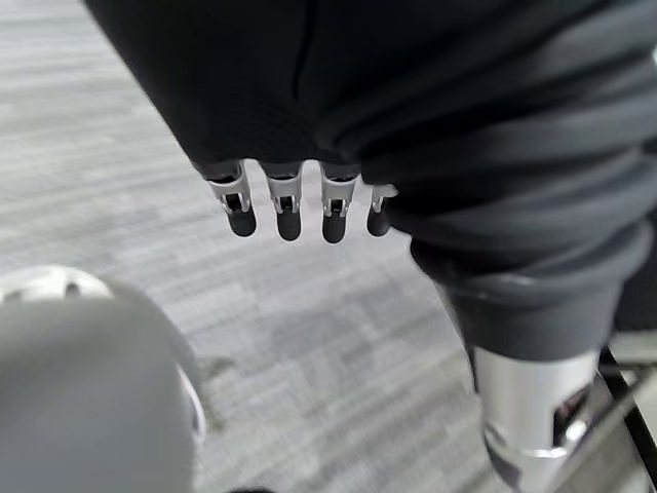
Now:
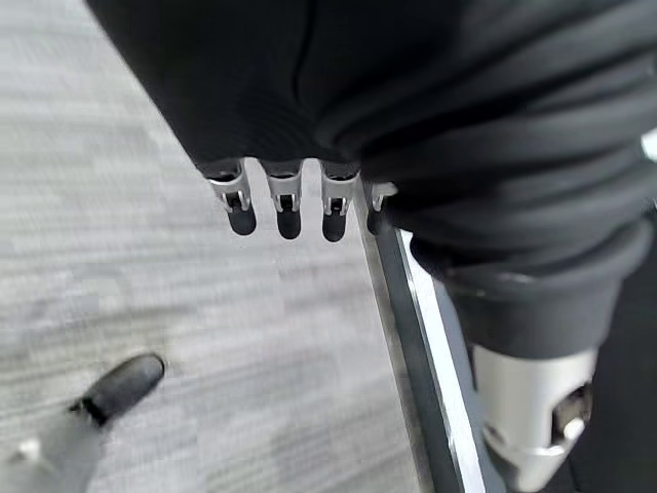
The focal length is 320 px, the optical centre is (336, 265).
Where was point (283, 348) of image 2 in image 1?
[326, 244]
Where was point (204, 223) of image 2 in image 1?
hidden
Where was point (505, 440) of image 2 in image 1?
on the gripper
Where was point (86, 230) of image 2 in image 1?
[150, 160]
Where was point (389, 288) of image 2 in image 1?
hidden
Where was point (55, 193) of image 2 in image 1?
[122, 134]
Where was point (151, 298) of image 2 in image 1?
[210, 209]
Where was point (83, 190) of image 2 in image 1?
[141, 129]
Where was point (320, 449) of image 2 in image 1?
[374, 325]
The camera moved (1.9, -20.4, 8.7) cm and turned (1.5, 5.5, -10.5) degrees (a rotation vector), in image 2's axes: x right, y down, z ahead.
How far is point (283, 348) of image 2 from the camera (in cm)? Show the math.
In image 1: (326, 244)
Lens distortion: small
With the camera's turn undone = (326, 244) rotated by (-1.5, -5.5, 10.5) degrees = (299, 248)
Shift in y = 248 - 348 = -100 px
Pixels from centre = 248 - 265 = -17 px
Depth = (focal length × move down - pixels from centre × move ahead) / shift = (320 × (-20.4) - (-17) × 8.7) / (-100) = (-6528 - (-147.9)) / (-100) = -6380.1 / (-100) = 63.8 cm
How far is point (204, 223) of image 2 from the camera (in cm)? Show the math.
In image 1: hidden, so can't triangulate
Estimated depth ≈ 60.2 cm
